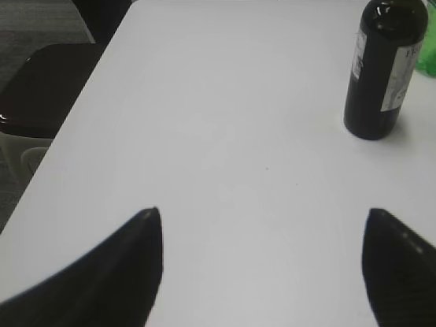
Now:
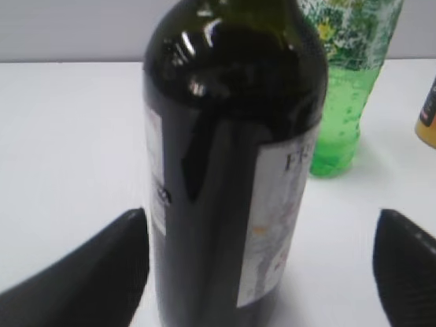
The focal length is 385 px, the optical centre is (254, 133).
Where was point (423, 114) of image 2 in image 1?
out of view
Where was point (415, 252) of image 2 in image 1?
on the gripper
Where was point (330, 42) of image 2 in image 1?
out of view
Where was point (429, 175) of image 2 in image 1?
out of view
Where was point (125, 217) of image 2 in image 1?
on the gripper
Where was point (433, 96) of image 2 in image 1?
out of view
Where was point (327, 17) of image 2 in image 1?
out of view
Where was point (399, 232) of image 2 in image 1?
on the gripper
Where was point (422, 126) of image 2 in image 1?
out of view
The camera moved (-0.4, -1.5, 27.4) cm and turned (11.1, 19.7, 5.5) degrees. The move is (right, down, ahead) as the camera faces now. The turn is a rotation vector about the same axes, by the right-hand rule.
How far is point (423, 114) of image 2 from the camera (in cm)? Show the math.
Same point in image 1: out of view, so can't triangulate
Estimated depth ≈ 36.2 cm
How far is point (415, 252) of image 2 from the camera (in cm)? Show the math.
Same point in image 1: it moves with the camera, so can't triangulate
Estimated depth ≈ 9.3 cm
